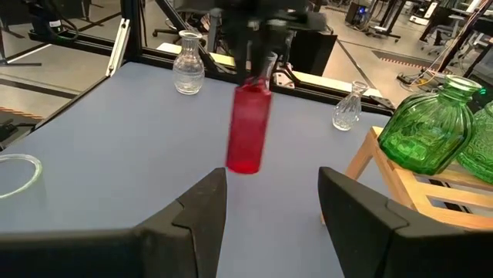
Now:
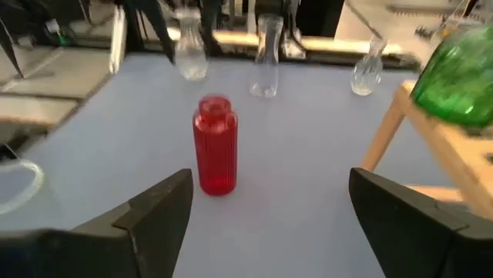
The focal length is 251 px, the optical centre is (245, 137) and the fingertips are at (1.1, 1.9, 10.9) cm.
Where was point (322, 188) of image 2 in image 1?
[295, 210]
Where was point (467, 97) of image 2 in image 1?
[421, 147]
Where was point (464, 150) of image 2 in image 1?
[413, 192]
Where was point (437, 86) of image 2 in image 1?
[398, 135]
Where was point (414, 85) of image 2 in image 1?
[381, 131]
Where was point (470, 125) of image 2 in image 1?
[421, 171]
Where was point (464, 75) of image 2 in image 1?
[419, 129]
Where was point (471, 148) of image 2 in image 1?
[418, 191]
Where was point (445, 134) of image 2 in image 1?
[400, 177]
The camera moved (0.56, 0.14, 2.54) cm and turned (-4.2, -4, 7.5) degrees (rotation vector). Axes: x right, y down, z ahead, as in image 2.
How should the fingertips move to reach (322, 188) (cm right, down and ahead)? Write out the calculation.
Same point in image 1: (295, 210)
Lens distortion: small
Without the rotation = (295, 210) rotated by (4.2, 4, -7.5) degrees = (320, 183)
Shift in y = 183 − 188 = -5 px, too small to triangulate
Depth ≈ 35.2 cm
Right of the camera = (x − centre x) × depth ÷ focal length = (322 − 245) × 35.2 ÷ 251 = 10.8 cm
Down from the camera = (y − centre y) × depth ÷ focal length = (188 − 137) × 35.2 ÷ 251 = 7.2 cm
Offset = (right, down, depth) − fingertips = (10.8, 7.2, 35.2) − (1.1, 1.9, 10.9) = (9.7, 5.3, 24.3) cm
Between the fingers? no
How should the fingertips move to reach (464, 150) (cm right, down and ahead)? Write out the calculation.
Same point in image 1: (413, 192)
Lens distortion: small
Without the rotation = (413, 192) rotated by (4.2, 4, -7.5) degrees = (443, 151)
Shift in x = 443 − 464 = -21 px
Pixels from centre = 443 − 245 = 198 px
Depth = (focal length × move right − pixels from centre × move ahead) ÷ shift = (251 × 0.56 − 198 × 2.54) ÷ (-21) = (140.56 − 502.92) ÷ (-21) = -362.36 ÷ (-21) = 17.3 cm
Right of the camera ≈ 15.3 cm
Down from the camera ≈ 0.9 cm
Offset = (right, down, depth) − fingertips = (15.3, 0.9, 17.3) − (1.1, 1.9, 10.9) = (14.2, -1.0, 6.4) cm
Between the fingers? no
